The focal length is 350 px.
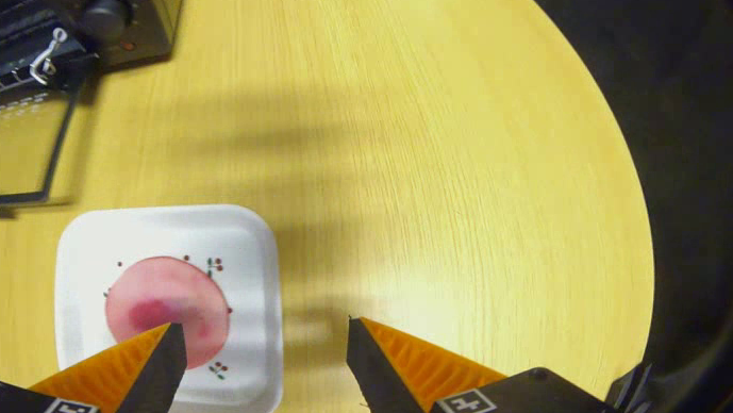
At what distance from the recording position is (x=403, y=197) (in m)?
0.233

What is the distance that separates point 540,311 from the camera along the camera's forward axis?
0.746 feet

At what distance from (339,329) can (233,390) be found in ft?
0.275

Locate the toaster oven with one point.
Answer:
(22, 17)

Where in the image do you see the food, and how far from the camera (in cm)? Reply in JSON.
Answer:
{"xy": [167, 297], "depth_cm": 19.1}

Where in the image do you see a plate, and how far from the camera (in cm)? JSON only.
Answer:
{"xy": [86, 267], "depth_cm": 18.7}

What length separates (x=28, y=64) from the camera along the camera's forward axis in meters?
0.163

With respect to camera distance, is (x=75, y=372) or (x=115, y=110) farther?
(x=115, y=110)

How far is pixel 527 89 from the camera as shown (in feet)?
0.895

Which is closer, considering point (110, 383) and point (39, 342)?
point (110, 383)

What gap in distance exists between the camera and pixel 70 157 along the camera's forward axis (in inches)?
8.11

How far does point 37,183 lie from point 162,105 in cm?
13.7

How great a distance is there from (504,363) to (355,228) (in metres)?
0.161

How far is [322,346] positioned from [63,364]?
194mm

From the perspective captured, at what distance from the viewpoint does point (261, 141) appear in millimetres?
231

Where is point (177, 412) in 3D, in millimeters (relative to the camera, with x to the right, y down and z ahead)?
(-110, 163, 168)

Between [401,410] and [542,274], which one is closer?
[401,410]

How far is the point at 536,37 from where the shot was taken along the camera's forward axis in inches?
11.65

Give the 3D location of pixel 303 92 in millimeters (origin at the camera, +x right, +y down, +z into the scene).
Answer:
(-43, -98, 244)

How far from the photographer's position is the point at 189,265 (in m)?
0.200
